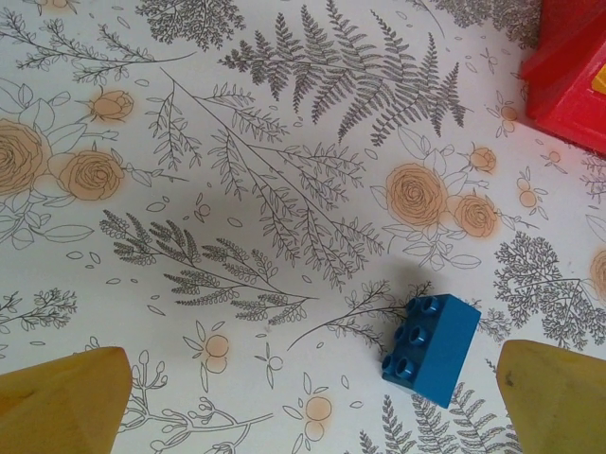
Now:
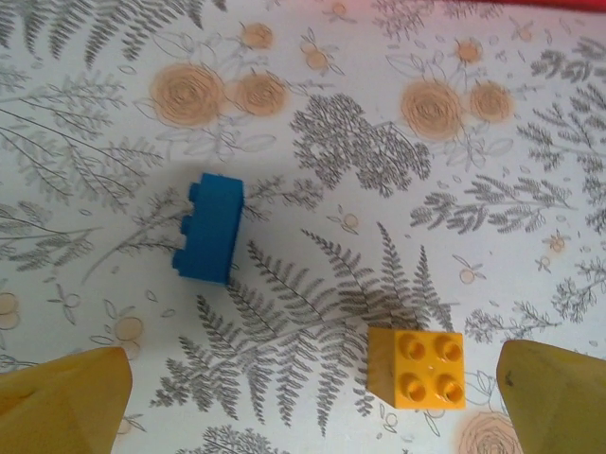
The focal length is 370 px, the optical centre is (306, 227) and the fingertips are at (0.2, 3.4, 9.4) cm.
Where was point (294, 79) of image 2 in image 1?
[507, 211]
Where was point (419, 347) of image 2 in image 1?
out of view
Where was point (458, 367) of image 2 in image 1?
out of view
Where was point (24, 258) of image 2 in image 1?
[244, 306]
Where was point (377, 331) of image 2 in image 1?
out of view
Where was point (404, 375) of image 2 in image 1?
out of view
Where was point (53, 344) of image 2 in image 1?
[249, 402]
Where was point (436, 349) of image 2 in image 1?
out of view
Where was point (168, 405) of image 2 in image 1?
out of view
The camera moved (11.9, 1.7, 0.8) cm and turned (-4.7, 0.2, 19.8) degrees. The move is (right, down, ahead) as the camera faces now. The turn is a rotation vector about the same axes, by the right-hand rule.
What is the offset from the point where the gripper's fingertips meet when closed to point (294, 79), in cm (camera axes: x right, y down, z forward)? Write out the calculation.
Match in image 1: (507, 211)
Lens distortion: small
With the camera's turn undone = (507, 211) rotated by (4.7, -0.2, -19.8) degrees = (486, 113)
Disparity in x = 486 - 294 = 192 px
Pixels from centre = 486 - 306 = 180 px
Depth = (focal length * move right - pixels from centre * move ahead) / disparity = (370 * 11.9 - 180 * 0.8) / 192 = (4403 - 144) / 192 = 4259 / 192 = 22.2 cm
Right of the camera = (x - centre x) * depth / focal length = (294 - 306) * 22.2 / 370 = -0.7 cm
Down from the camera = (y - centre y) * depth / focal length = (79 - 227) * 22.2 / 370 = -8.9 cm
Offset = (right, down, depth) - fingertips = (-0.7, -8.9, 22.2) - (0.2, 3.4, 9.4) = (-0.9, -12.3, 12.8) cm
Would closing now pinch that exact spot? no
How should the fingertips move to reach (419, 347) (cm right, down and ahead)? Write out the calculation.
Match in image 1: out of view, so can't triangulate
Depth by eye ≈ 15.5 cm
Right of the camera = (x - centre x) * depth / focal length = (419 - 306) * 15.5 / 370 = 4.7 cm
Down from the camera = (y - centre y) * depth / focal length = (347 - 227) * 15.5 / 370 = 5.0 cm
Offset = (right, down, depth) - fingertips = (4.7, 5.0, 15.5) - (0.2, 3.4, 9.4) = (4.5, 1.6, 6.1) cm
Would closing now pinch that exact spot? no
